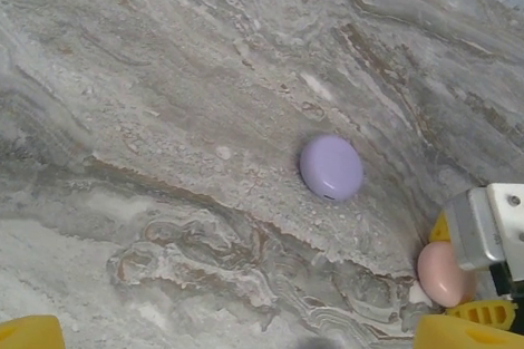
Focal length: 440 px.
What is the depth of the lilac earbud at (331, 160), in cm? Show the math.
Actual size ≈ 4.7 cm
Edge pixels: (331, 135), (331, 200)
Size in pixels = 200 - 135 = 65 px
Distance = focal length · actual size / size in pixels = 440 · 4.7 / 65 = 31.8 cm
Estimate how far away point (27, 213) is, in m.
0.23
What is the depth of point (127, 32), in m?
0.30
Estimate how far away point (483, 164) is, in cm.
41.2
